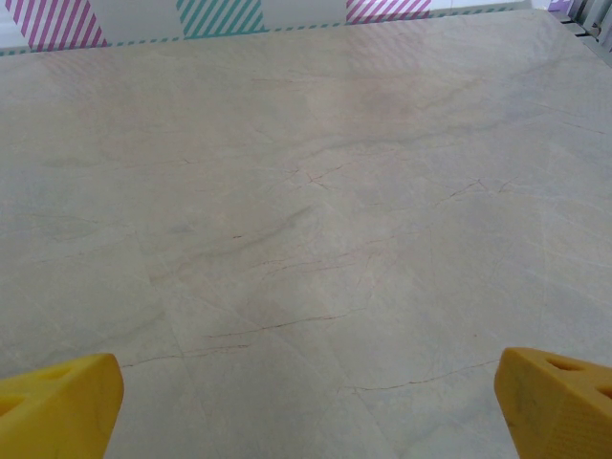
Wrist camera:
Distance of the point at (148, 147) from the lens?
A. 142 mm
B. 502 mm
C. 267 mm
C
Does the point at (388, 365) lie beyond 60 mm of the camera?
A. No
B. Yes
B
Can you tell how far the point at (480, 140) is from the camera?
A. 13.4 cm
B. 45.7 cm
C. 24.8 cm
C
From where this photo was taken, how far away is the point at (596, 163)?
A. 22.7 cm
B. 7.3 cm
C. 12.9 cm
A
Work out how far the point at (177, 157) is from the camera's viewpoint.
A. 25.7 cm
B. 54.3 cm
A
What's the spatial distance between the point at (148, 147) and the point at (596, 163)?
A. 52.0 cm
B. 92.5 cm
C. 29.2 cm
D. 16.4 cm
C
